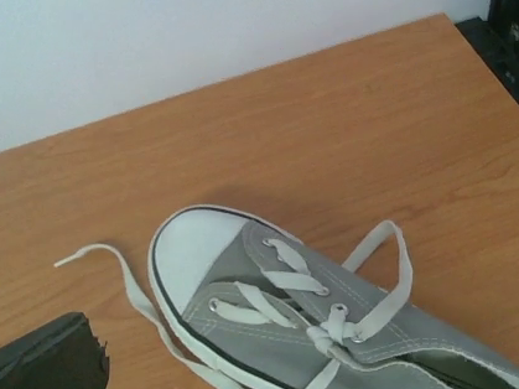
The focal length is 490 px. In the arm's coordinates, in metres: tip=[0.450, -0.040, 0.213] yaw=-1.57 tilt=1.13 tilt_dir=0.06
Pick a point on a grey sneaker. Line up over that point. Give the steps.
Grey sneaker: at (336, 361)
Going straight down, the gripper lands: below the image
Offset right in the image ≈ -0.016 m
Offset up in the image ≈ 0.044 m
Image right, in the arm's axes = (cos(yaw), sin(yaw)) = (cos(-1.57), sin(-1.57)) = (0.001, -1.000)
Image up, in the arm's axes = (-sin(yaw), cos(yaw)) = (1.000, 0.001)
Move = offset right × image right + offset up × image up = -0.016 × (0.001, -1.000) + 0.044 × (1.000, 0.001) = (0.044, 0.016) m
Goal = tip + move = (0.450, -0.040) + (0.044, 0.016) = (0.494, -0.024) m
Distance to move = √(0.044² + 0.016²) = 0.047 m
Lined up before the move (within 0.02 m)? 0.047 ≥ 0.02, so no
